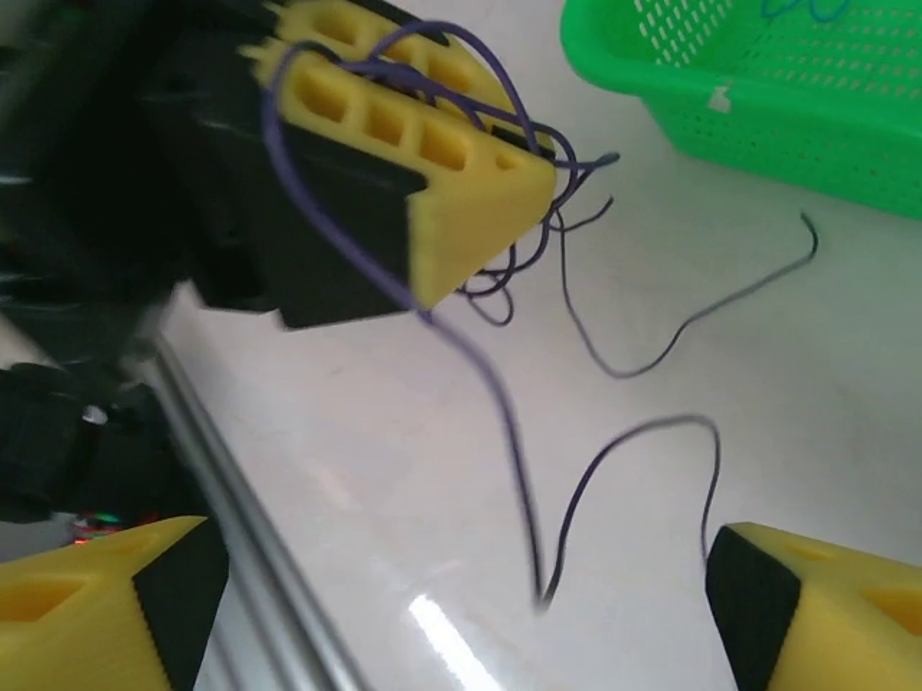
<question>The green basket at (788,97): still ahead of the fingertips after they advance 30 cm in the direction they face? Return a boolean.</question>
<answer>False</answer>
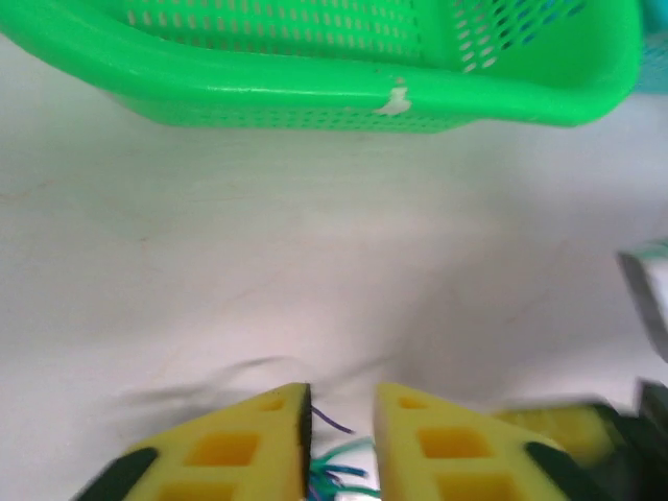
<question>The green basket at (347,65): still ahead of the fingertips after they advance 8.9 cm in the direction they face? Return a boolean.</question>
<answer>False</answer>
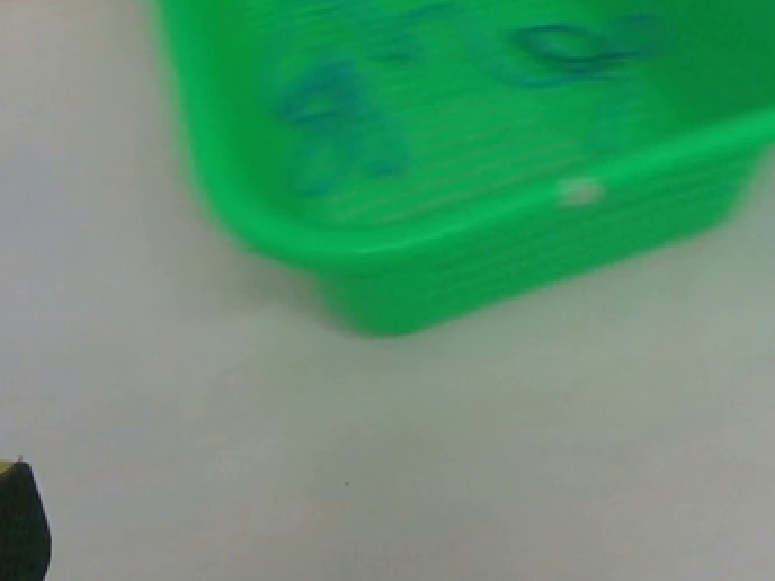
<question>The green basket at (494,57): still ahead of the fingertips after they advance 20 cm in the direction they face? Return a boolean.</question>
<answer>True</answer>
